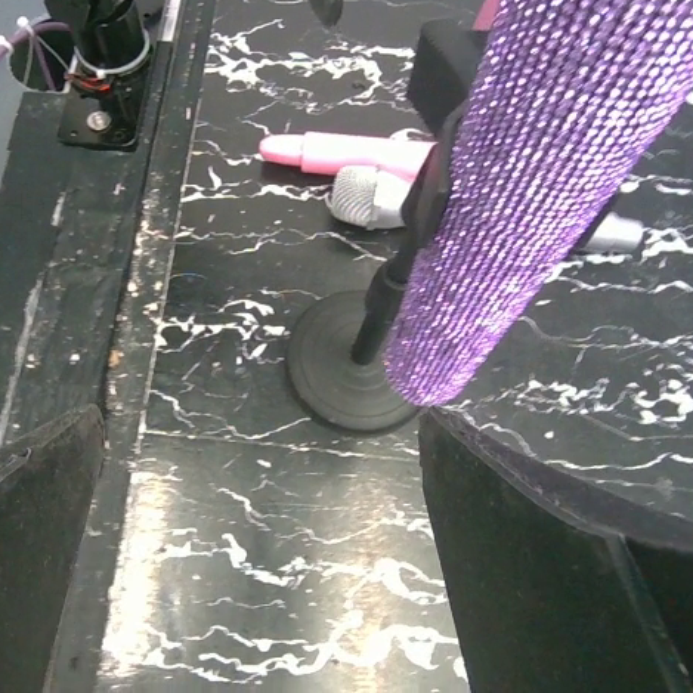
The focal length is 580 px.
From the wrist camera, does the glittery microphone located at column 590, row 65 show up left or right of the gripper? Tell me briefly.
Right, that's it.

How far must the end effector move forward until its tips are level with the glittery microphone located at column 590, row 65? I need it in millimetres. Tell me briefly.
Roughly 24 mm ahead of the tips.

